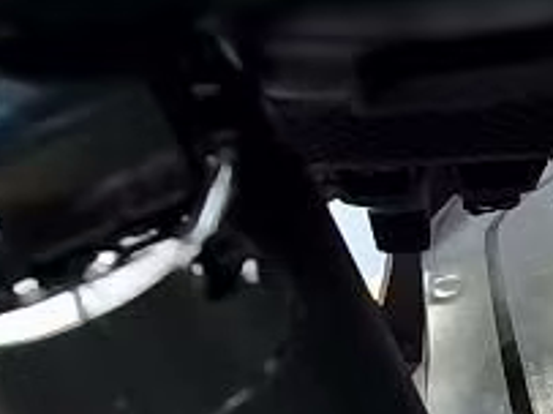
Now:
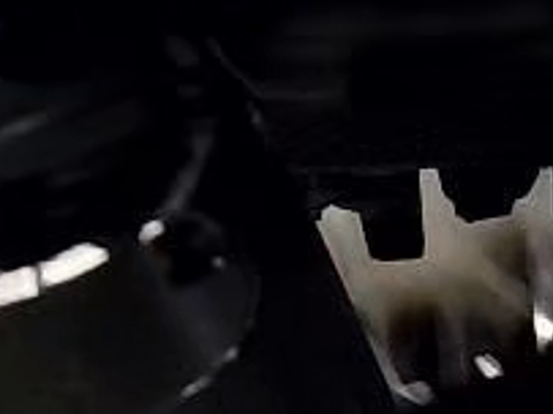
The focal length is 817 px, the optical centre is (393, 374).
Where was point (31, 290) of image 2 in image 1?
moved
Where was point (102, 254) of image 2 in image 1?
moved
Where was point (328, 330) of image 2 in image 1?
on the gripper
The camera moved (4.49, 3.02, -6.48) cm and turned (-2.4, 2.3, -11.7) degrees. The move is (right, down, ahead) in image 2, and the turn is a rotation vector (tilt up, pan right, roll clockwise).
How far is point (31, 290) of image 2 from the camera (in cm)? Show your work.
In image 1: it moved, so can't triangulate
Estimated depth ≈ 5.6 cm
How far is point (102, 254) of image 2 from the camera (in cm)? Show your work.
In image 1: it moved, so can't triangulate
Estimated depth ≈ 5.6 cm
